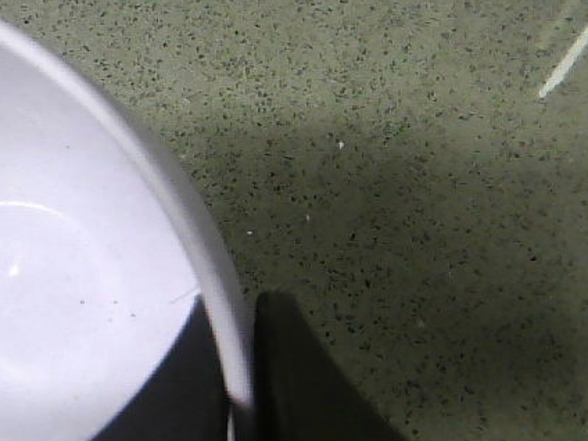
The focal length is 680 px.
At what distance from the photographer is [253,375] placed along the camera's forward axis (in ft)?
0.320

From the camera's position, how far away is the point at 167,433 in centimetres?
7.6

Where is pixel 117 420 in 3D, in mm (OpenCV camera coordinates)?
(-20, 23, 78)

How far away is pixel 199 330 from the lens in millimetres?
101

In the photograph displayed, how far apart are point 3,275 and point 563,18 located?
0.940 ft

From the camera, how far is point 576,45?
331 mm

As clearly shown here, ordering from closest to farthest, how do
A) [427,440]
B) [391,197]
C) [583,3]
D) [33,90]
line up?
[33,90] < [427,440] < [391,197] < [583,3]

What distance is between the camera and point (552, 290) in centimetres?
30.3

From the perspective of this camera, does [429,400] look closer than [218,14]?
Yes

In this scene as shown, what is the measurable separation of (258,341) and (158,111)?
23.2 centimetres

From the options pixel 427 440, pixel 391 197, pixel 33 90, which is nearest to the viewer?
pixel 33 90

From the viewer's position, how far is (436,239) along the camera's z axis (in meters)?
0.307

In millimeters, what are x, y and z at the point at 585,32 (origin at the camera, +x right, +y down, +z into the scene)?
(138, -89, 333)

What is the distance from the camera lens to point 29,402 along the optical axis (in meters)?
0.156

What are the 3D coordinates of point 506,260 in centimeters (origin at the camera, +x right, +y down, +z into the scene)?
(9.1, 1.7, 30.6)

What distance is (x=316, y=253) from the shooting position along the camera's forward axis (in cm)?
30.3

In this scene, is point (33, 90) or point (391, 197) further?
point (391, 197)

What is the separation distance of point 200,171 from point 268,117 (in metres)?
0.041

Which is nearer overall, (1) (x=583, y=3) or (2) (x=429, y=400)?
(2) (x=429, y=400)

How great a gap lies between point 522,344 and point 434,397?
0.043m

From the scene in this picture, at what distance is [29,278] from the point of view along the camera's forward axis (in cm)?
15.4

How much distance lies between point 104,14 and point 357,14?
0.123m

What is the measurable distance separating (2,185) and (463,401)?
0.690 feet
